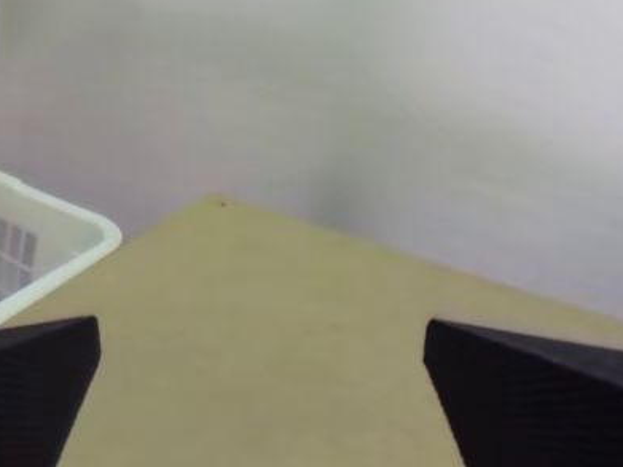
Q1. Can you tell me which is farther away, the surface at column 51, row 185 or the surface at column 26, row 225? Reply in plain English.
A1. Between the surface at column 51, row 185 and the surface at column 26, row 225, the more distant from the lens is the surface at column 51, row 185.

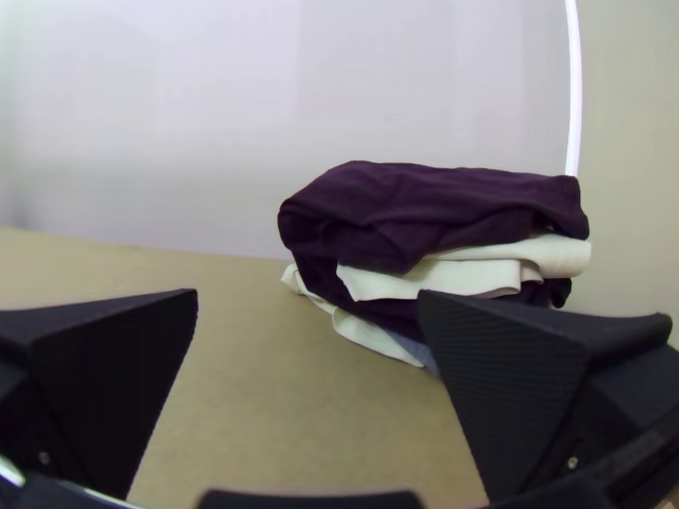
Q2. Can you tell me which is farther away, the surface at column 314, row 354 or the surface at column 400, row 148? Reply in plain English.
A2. Between the surface at column 314, row 354 and the surface at column 400, row 148, the more distant from the lens is the surface at column 400, row 148.

